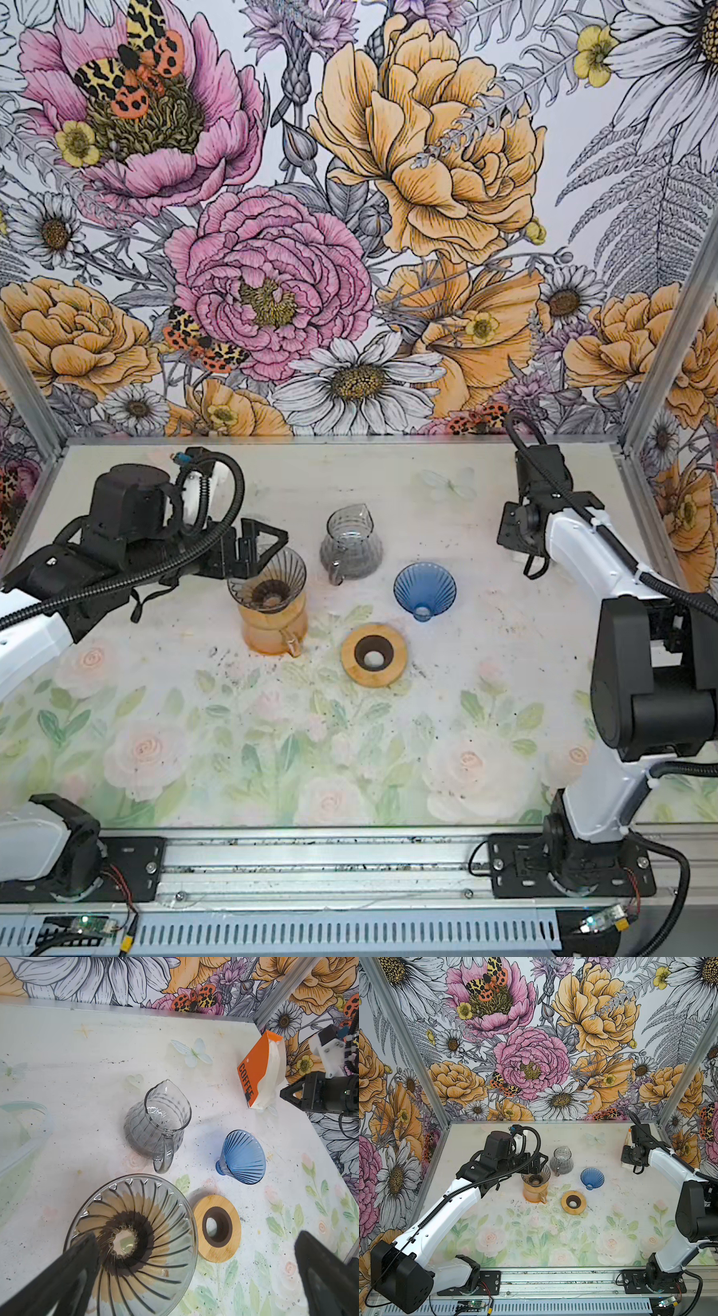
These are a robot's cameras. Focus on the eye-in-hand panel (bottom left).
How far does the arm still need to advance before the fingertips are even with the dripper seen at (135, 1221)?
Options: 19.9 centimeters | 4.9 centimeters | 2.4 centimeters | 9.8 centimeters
9.8 centimeters
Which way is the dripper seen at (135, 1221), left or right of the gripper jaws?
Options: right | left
left
